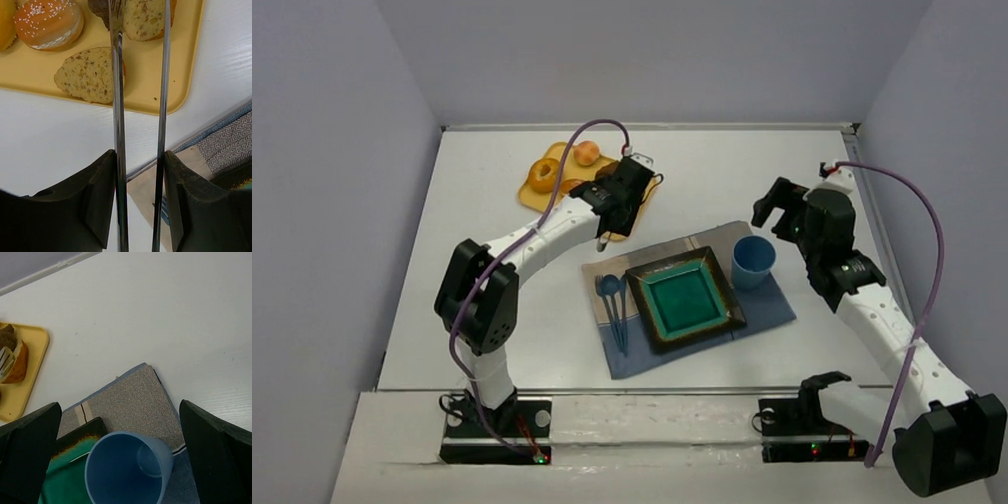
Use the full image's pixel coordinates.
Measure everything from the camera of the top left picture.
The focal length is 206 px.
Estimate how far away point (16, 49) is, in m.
0.275
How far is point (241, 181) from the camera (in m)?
0.224
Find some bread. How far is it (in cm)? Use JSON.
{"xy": [142, 21], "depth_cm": 20.3}
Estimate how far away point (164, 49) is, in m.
0.227
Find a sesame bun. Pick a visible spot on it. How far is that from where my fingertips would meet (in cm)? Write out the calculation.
Where the fingertips would meet: pixel (140, 151), depth ~ 14.9 cm
Sesame bun: pixel (47, 23), depth ~ 21.2 cm
Forward = object depth - fingertip depth = 21.2 - 14.9 = 6.3 cm
Right of the fingertips ~ -9.9 cm
Down from the fingertips ~ -12.6 cm
Total distance = sqrt(forward**2 + right**2 + down**2) = sqrt(6.3**2 + (-9.9)**2 + (-12.6)**2) = 17.2 cm
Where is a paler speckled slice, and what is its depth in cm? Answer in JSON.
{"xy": [88, 73], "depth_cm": 23.6}
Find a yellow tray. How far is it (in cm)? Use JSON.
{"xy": [153, 94], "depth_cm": 24.5}
